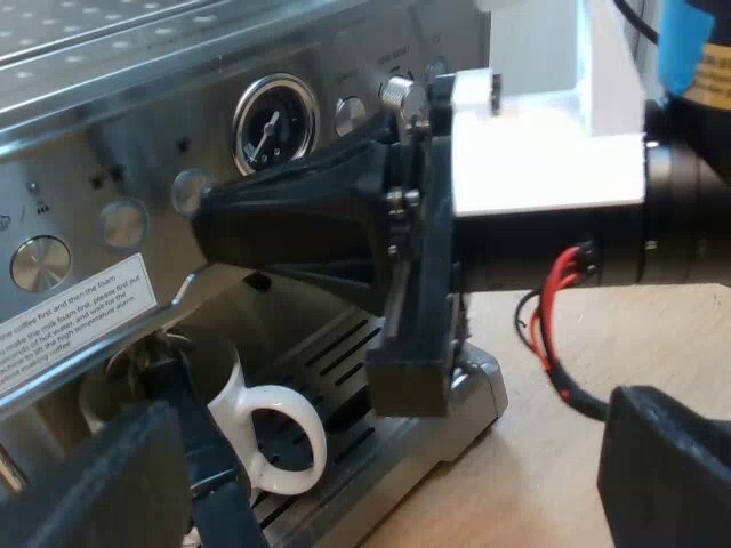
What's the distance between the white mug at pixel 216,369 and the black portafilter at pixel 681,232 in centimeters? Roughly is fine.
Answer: 25cm.
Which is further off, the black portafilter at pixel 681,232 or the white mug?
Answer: The white mug.
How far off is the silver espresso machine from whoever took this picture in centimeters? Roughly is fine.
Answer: 23cm.
